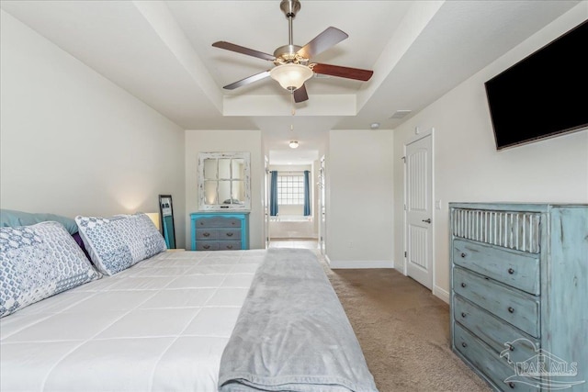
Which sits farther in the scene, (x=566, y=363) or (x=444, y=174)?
(x=444, y=174)

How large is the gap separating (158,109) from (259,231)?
2.40 meters

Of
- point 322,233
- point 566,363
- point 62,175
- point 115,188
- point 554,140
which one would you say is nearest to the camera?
point 566,363

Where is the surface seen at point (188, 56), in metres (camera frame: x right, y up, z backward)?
(-0.96, 1.27, -2.45)

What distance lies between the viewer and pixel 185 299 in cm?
129

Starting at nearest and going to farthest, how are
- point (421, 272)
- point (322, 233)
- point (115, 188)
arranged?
1. point (115, 188)
2. point (421, 272)
3. point (322, 233)

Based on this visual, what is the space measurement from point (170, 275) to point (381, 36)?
260 centimetres

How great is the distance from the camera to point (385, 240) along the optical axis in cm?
458

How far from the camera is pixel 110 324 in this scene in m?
1.02

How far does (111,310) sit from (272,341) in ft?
2.51

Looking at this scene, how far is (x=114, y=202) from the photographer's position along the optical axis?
2.67 metres

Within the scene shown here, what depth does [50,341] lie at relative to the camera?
2.96 ft

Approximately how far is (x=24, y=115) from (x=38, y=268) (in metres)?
1.19

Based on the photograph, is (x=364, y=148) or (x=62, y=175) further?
(x=364, y=148)

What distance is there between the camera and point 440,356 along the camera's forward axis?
2006 mm

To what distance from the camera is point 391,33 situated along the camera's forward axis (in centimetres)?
237

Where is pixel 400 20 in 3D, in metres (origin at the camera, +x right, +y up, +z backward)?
(0.87, 1.43, -2.19)

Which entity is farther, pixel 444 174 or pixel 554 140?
pixel 444 174

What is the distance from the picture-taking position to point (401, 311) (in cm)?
279

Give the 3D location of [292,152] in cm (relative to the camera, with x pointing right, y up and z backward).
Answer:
(-4, 120, -743)

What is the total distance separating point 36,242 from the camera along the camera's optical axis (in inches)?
50.5

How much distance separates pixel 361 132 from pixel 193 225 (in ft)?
10.2

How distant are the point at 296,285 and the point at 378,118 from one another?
3.17 metres
